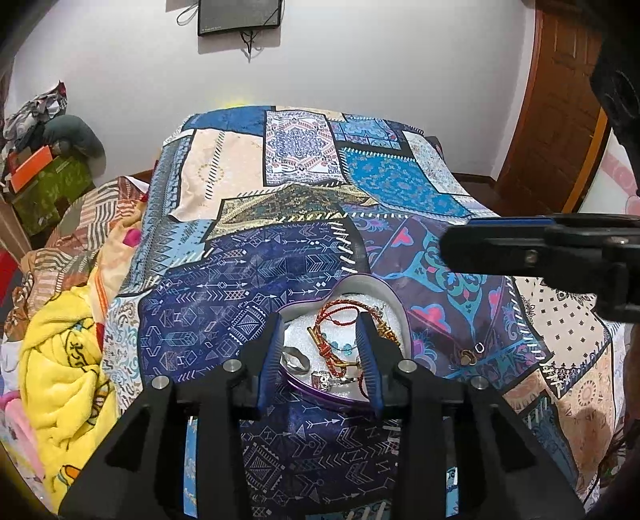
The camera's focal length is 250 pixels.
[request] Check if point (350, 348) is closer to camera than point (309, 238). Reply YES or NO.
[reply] YES
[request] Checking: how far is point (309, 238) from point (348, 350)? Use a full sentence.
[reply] From point (309, 238) to point (348, 350) it is 0.115 m.
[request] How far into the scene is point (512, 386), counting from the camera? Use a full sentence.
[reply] The z-distance from the camera to point (512, 386) is 0.154 m.
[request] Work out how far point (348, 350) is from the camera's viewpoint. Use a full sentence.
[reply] Relative to the camera, point (348, 350) sits at a depth of 0.152 m.
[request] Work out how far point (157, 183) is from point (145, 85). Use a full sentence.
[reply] The distance from point (157, 183) to point (145, 85) is 1.054 m.
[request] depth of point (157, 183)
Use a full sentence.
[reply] Looking through the camera, point (157, 183) is about 0.377 m away.
